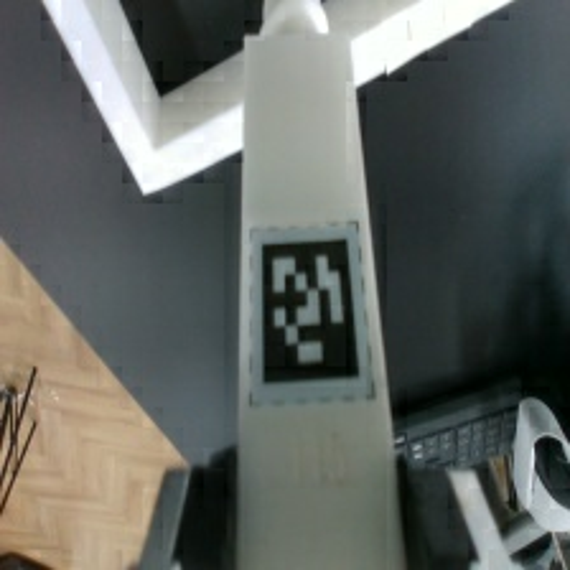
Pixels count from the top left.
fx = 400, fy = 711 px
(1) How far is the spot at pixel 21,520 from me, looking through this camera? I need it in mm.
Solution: Roughly 2780 millimetres.
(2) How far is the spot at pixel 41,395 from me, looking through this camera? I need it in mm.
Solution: Roughly 2059 millimetres.
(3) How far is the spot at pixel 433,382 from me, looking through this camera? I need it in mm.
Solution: Roughly 507 millimetres.
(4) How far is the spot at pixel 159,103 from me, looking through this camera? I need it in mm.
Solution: Roughly 284 millimetres.
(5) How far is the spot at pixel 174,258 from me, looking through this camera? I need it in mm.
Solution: Roughly 366 millimetres.
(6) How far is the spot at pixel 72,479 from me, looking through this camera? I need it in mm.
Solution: Roughly 2523 millimetres.
